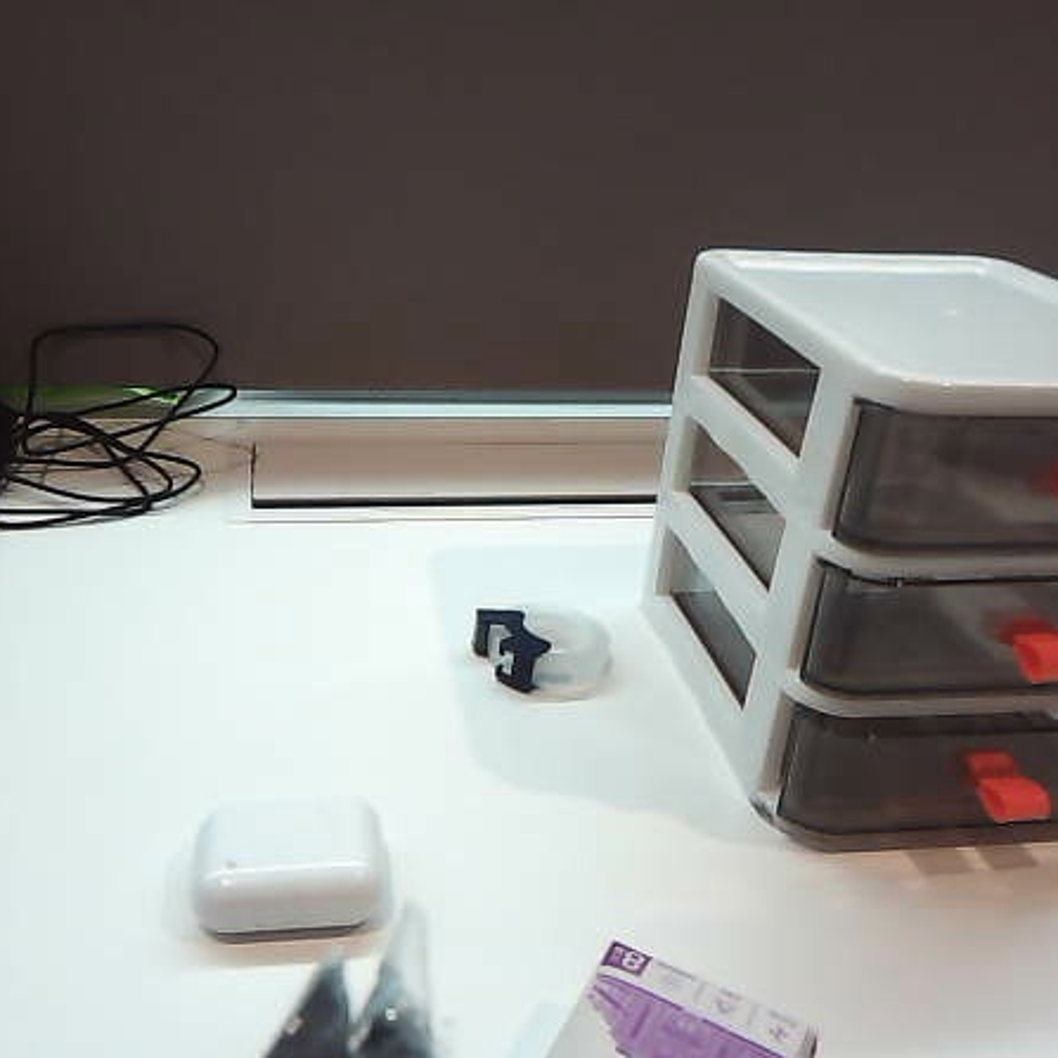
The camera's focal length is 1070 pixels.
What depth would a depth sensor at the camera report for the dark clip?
423 mm or so.
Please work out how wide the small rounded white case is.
Close to 38 mm.
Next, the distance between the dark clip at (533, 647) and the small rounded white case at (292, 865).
Somewhere around 152 mm.
